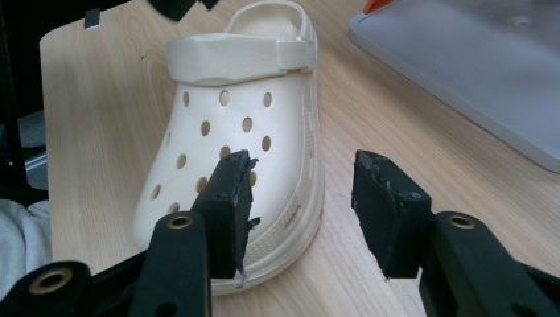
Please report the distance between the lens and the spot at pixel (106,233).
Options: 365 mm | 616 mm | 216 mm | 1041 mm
216 mm
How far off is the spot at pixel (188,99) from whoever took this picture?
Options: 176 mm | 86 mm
176 mm
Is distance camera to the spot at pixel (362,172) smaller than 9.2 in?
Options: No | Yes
Yes
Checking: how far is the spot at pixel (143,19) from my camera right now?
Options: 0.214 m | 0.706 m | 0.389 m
0.389 m
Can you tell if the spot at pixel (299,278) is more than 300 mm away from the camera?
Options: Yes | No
No
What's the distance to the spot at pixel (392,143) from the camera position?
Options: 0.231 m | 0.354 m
0.231 m
